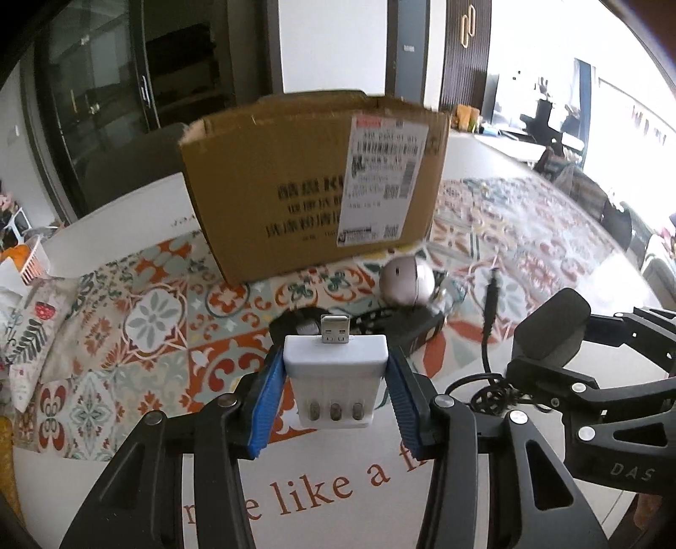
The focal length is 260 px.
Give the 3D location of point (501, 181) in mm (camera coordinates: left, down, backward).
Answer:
(-365, -233, -450)

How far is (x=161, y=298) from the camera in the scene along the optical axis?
9.83 inches

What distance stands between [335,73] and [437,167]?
135.0cm

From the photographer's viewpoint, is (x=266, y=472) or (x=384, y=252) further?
(x=384, y=252)

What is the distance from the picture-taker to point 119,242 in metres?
0.330

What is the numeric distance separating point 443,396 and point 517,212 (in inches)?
17.41

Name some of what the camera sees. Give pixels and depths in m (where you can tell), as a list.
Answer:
- cardboard box (313,186): 0.201 m
- basket (34,258)
- patterned pouch (34,334)
- white USB battery charger (336,372): 0.111 m
- adapter (549,334): 0.101 m

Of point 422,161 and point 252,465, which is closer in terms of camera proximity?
point 252,465

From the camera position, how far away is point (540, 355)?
0.322 ft

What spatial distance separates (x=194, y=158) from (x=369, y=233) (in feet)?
0.590

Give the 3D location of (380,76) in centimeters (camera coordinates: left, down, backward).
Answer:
(-26.6, -124.0, -113.9)

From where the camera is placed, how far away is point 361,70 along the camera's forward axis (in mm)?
1082

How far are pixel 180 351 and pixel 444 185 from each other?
0.464 metres

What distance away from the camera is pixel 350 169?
0.655ft

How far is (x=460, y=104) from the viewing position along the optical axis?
2.091 m

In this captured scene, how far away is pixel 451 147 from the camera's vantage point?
57.5 centimetres

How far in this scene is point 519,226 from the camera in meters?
0.338

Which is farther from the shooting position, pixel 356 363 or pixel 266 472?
pixel 266 472
